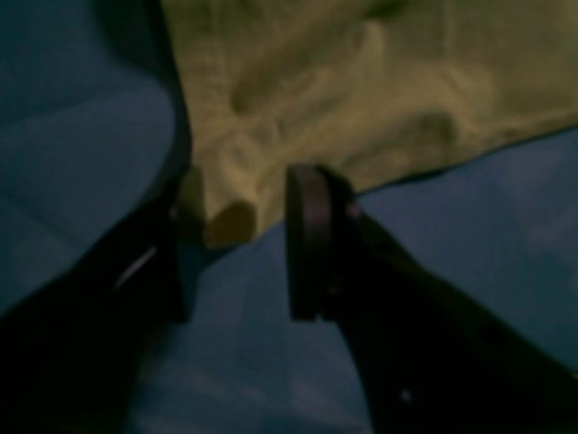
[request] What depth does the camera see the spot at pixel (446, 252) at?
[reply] The z-distance from the camera to the spot at pixel (446, 252) is 6.3 inches.
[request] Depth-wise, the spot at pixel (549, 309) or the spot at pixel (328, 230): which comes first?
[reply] Between the spot at pixel (549, 309) and the spot at pixel (328, 230), the one that comes first in depth is the spot at pixel (328, 230).
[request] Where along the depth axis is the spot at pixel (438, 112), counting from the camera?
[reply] The depth of the spot at pixel (438, 112) is 5.9 inches.
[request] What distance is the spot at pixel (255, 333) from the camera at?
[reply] The spot at pixel (255, 333) appears at a camera distance of 6.2 inches.
